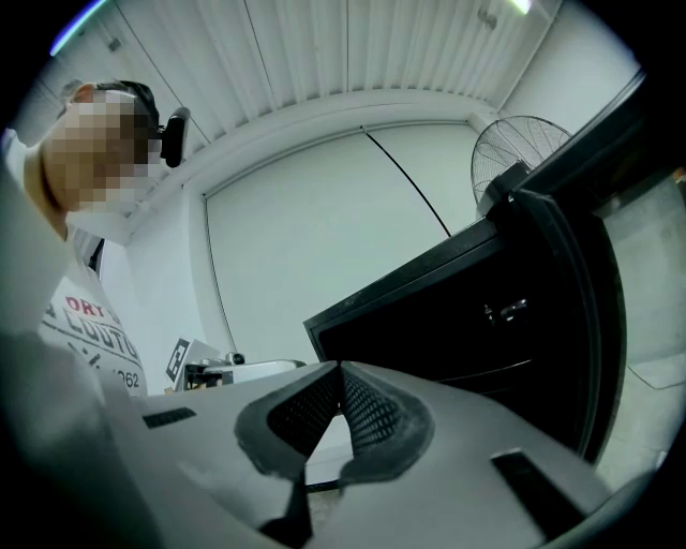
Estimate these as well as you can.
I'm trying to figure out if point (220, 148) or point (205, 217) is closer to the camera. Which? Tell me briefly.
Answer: Closer: point (220, 148)
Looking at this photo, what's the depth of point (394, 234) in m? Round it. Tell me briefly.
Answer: Estimated at 1.06 m.
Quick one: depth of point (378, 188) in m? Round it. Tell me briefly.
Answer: Close to 1.14 m.
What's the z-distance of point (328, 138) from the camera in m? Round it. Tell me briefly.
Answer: Somewhere near 1.24 m.
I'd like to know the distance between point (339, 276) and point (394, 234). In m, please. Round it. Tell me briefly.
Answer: Roughly 0.48 m.
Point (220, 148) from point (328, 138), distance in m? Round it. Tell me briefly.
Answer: Looks like 0.97 m.
